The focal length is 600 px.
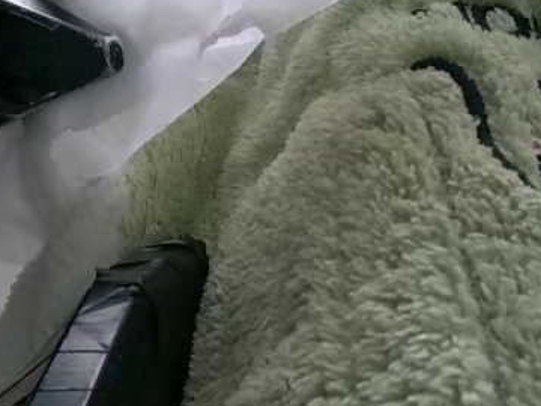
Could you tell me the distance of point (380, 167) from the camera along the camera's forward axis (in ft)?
0.21

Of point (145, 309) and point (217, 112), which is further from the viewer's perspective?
point (217, 112)

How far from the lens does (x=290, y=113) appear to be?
86mm

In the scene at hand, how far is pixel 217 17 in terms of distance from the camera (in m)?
0.10

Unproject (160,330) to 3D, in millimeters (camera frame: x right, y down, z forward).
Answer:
(-13, 15, 71)

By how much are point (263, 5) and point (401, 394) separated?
0.227ft

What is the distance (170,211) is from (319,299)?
0.149 ft

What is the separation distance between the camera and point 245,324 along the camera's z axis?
69 millimetres

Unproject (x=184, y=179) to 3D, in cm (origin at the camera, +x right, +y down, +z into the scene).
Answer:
(-1.5, -0.4, 10.2)

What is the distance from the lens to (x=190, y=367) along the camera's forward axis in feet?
0.24

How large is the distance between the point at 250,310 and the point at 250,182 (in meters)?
0.03

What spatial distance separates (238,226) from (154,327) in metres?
0.02

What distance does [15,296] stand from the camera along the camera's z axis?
0.397 feet

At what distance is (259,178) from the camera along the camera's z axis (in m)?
0.09

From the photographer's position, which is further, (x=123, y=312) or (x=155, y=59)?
(x=155, y=59)

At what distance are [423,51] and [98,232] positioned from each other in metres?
0.07

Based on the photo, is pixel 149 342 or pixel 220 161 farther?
pixel 220 161

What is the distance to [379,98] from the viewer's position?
0.07 metres

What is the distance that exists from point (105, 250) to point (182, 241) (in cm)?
2.3

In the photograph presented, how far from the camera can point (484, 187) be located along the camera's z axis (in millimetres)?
62

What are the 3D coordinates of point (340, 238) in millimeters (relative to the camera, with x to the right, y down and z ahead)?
(7, 4, 64)
